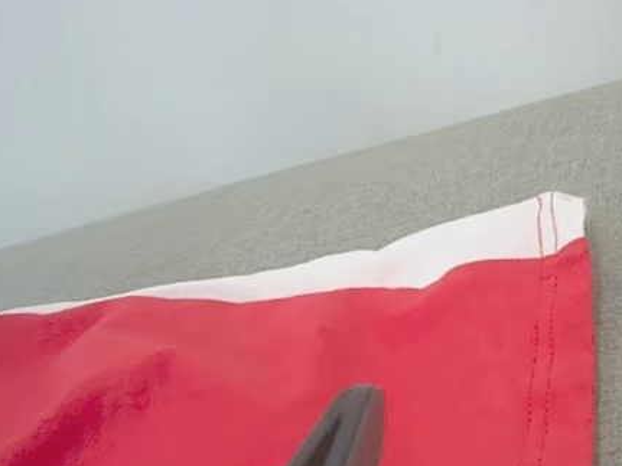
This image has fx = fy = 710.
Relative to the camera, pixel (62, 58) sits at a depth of 67 centimetres.
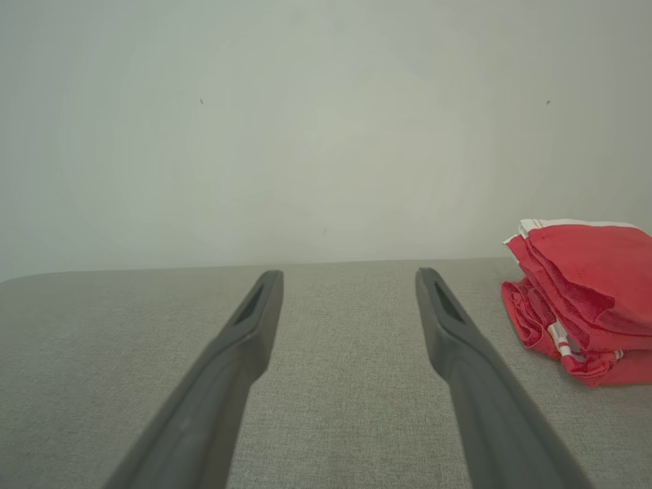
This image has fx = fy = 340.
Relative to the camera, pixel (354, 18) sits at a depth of 53 centimetres.
